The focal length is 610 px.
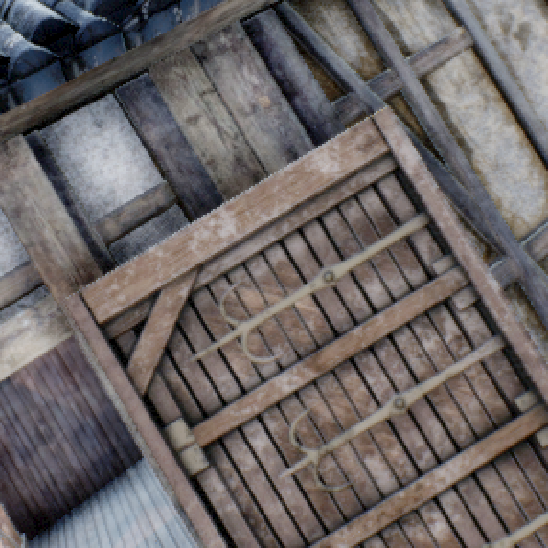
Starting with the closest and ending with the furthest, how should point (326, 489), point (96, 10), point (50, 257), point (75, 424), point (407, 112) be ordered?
point (96, 10)
point (50, 257)
point (326, 489)
point (407, 112)
point (75, 424)

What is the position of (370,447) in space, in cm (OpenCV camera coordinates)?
(28, 51, 210)

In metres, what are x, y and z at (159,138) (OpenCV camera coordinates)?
(-0.41, -0.48, 2.09)

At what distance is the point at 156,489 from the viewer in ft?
21.1

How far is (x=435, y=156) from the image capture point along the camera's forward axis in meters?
2.56

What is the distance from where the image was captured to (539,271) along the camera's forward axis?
2.68m

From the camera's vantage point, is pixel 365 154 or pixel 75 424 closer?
pixel 365 154

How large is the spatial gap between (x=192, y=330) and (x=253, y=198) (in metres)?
0.46

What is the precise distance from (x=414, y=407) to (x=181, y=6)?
1414 millimetres

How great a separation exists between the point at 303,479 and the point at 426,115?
143 centimetres

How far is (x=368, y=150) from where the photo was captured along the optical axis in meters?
1.98

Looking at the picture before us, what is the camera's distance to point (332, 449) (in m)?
2.08

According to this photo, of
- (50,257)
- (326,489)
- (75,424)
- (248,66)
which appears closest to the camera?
(50,257)

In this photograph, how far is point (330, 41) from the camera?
7.84 ft

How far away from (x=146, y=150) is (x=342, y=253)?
76 centimetres

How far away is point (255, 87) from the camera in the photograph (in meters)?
2.25

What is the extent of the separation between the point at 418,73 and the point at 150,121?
3.74 feet

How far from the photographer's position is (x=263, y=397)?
2025 mm

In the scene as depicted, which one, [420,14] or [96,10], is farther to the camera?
[420,14]

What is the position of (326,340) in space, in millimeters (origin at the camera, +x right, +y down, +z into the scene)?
(150, 189, 2034)

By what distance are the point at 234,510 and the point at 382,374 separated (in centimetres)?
62

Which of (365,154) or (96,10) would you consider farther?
(365,154)

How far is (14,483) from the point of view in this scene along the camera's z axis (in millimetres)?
6826
